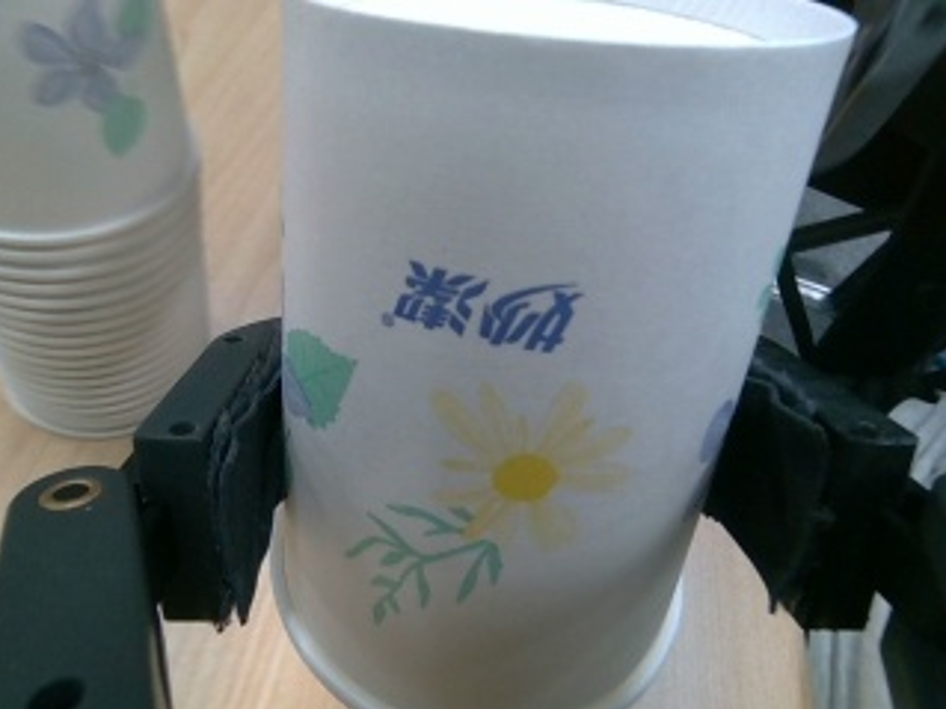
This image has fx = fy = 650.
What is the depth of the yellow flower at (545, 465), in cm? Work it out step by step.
Actual size ≈ 1.8 cm
Edge pixels: (448, 469), (620, 463)
Size in the image = √((620 - 448)² + (469 - 463)²) = 172 px
Distance from the camera = focal length × actual size / size in the image = 650 × 1.8 / 172 = 6.8 cm
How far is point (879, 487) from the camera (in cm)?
7.2
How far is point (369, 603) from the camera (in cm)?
8.1
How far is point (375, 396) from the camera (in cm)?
6.8
